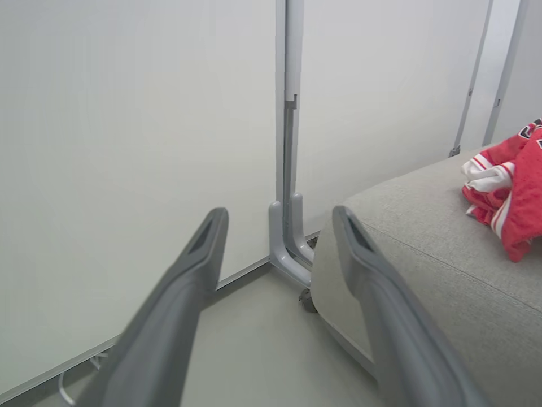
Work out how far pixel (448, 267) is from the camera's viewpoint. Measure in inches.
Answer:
Maybe 13.2 inches.
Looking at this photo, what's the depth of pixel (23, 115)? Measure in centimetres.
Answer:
37.1 centimetres from the camera.
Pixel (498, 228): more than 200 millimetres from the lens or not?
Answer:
Yes
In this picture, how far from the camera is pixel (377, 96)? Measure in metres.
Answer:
It's roughly 0.832 metres from the lens.
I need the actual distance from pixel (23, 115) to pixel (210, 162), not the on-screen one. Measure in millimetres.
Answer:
About 289 millimetres, straight-line.
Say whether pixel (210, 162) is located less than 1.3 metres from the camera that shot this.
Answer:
Yes
